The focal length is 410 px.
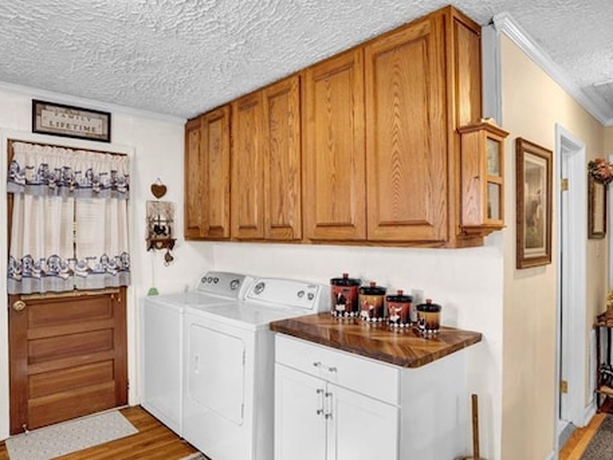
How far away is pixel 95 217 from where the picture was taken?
2955mm

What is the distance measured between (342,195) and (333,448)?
1.27 meters

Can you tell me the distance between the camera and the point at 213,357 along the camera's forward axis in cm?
240

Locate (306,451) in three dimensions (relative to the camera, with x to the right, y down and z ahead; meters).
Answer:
(0.00, 1.10, 1.99)

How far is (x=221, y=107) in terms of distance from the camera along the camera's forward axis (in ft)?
10.3

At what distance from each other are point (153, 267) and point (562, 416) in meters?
3.32

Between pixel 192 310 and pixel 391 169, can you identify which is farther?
pixel 192 310

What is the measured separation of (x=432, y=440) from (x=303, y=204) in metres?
1.41

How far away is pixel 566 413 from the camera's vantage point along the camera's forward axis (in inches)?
121

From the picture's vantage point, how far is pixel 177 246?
3.47m

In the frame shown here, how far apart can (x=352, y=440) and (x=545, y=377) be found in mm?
1306

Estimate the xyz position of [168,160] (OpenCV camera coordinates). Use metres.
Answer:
(-1.18, -0.59, 3.43)

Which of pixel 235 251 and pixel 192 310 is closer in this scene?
pixel 192 310

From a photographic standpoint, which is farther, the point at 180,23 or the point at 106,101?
the point at 106,101

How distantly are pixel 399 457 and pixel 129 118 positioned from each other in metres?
2.97

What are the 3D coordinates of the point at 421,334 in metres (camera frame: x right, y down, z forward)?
(0.55, 0.51, 1.99)

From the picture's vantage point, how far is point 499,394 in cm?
194

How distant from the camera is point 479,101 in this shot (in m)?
2.02

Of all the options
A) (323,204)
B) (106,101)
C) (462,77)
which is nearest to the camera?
(462,77)

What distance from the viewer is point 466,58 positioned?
1.91 metres

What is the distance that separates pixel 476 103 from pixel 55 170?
8.81 ft

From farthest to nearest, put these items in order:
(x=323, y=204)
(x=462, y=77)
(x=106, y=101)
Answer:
1. (x=106, y=101)
2. (x=323, y=204)
3. (x=462, y=77)

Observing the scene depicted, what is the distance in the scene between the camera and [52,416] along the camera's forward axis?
2.78 m
